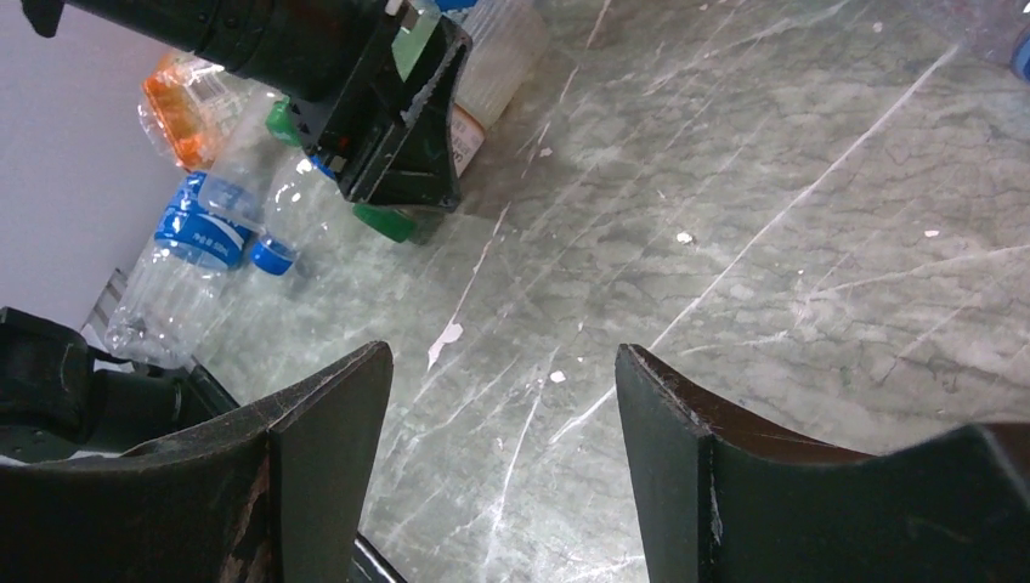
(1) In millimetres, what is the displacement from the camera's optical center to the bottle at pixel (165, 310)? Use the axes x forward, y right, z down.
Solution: (467, -321, 19)
